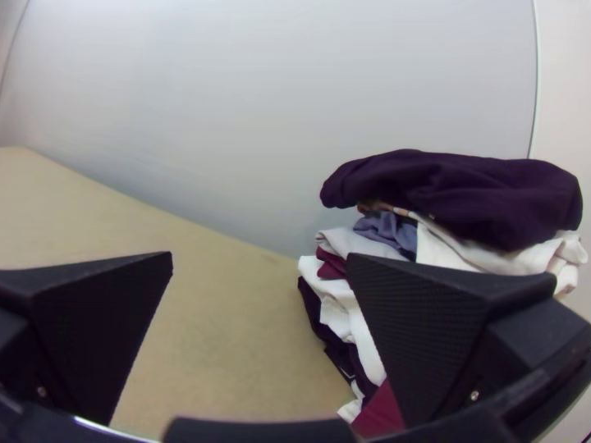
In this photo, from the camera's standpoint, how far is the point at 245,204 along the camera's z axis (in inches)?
24.39

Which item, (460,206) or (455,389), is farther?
(460,206)

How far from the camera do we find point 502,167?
0.228 metres

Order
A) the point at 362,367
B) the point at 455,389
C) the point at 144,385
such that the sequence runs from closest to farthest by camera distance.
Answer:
1. the point at 455,389
2. the point at 144,385
3. the point at 362,367

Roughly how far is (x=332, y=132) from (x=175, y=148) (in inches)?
14.22

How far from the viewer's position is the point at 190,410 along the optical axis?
0.594ft

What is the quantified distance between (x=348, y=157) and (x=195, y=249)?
36.4cm

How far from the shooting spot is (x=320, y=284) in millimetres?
321

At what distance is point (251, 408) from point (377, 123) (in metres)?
0.567

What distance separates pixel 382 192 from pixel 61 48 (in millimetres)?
990

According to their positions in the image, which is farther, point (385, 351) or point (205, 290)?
point (205, 290)

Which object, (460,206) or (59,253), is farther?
(59,253)

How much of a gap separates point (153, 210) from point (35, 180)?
0.304 meters

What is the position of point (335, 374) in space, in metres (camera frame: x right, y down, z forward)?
(0.049, 0.173, 0.284)

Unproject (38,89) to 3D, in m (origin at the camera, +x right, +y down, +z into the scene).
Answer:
(-0.840, -0.415, 0.558)

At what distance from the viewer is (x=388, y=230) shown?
30.9 cm

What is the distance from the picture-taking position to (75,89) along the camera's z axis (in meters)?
0.562

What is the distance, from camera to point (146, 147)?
1.959ft

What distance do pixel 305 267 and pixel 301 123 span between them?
341 mm

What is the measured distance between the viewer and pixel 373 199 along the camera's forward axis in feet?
1.067

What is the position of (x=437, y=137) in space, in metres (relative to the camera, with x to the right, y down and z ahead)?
(0.333, -0.182, 0.574)

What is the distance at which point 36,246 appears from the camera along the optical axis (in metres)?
0.262

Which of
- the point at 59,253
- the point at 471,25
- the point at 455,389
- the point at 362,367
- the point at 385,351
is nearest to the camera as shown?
the point at 455,389
